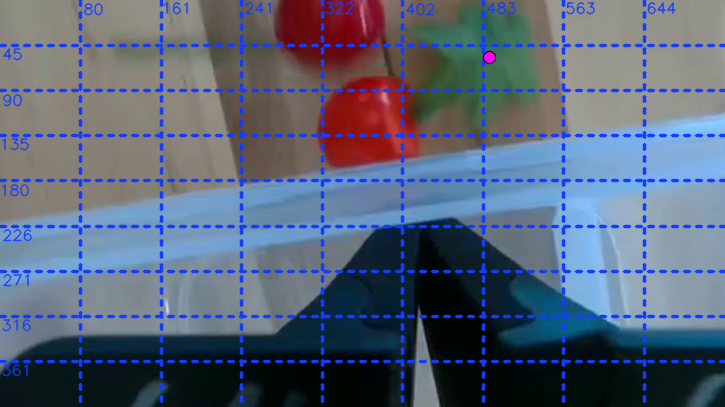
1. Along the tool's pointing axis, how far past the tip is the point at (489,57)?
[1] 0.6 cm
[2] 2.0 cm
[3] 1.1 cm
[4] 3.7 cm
4
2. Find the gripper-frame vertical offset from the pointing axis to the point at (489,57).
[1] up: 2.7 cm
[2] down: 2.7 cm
1
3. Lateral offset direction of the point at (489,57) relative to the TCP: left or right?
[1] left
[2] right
2
